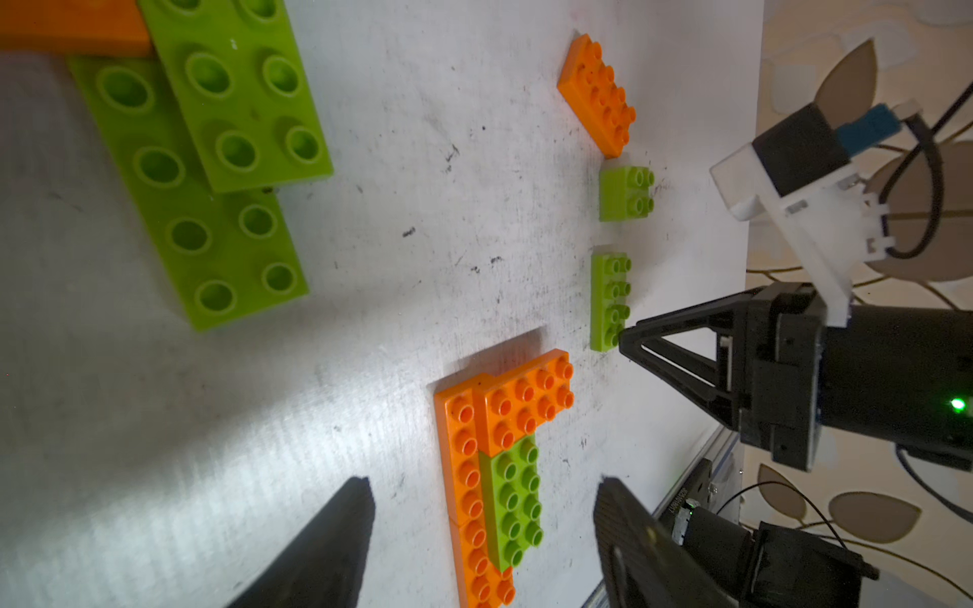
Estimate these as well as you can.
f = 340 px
required vertical end effector shift to the orange brick near (x=597, y=94), wrist frame:
0.100 metres up
the small green square brick near (x=627, y=192) vertical alignment error from the tool axis, hand camera:
0.049 metres up
left/right shift for the loose lime-green brick near (x=608, y=299):
0.085 metres to the right
end effector to the assembly axial:
0.052 metres
